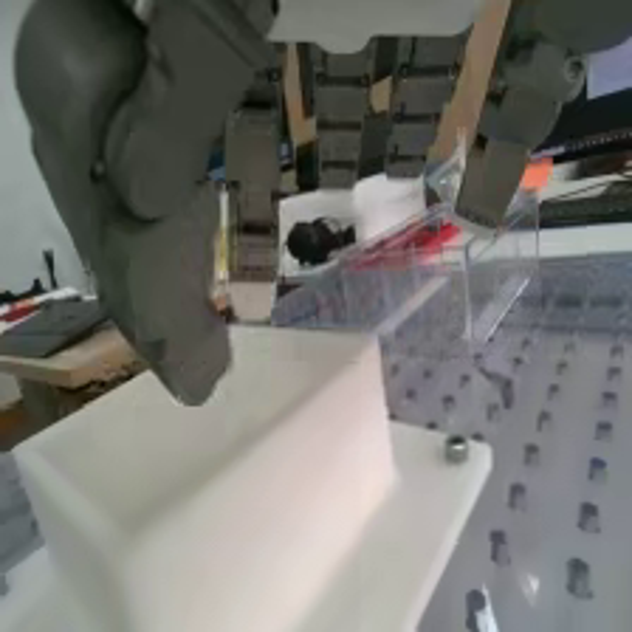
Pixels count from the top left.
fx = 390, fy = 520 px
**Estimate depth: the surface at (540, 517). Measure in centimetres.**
14.2 cm

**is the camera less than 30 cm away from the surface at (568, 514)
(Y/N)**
Y

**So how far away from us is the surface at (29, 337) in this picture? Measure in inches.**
35.0 in

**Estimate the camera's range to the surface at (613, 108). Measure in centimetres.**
83.8 cm

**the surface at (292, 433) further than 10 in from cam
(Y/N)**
N

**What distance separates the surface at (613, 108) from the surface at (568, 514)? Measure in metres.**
0.973 m

